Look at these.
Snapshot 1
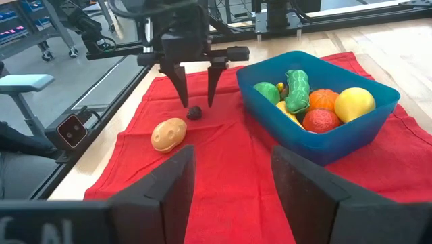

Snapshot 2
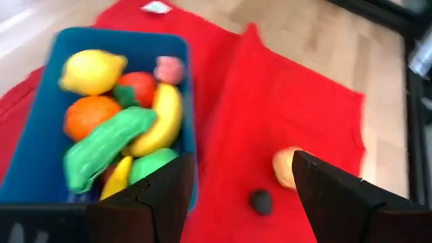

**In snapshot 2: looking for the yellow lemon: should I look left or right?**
Left.

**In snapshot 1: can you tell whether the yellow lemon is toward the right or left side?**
Right.

